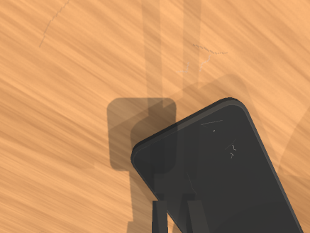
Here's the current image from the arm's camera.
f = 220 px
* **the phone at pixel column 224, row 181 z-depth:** 5 inches
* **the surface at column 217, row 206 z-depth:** 5 inches
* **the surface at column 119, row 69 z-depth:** 4 inches
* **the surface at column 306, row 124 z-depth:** 5 inches
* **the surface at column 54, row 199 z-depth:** 6 inches
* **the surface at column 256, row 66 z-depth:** 4 inches
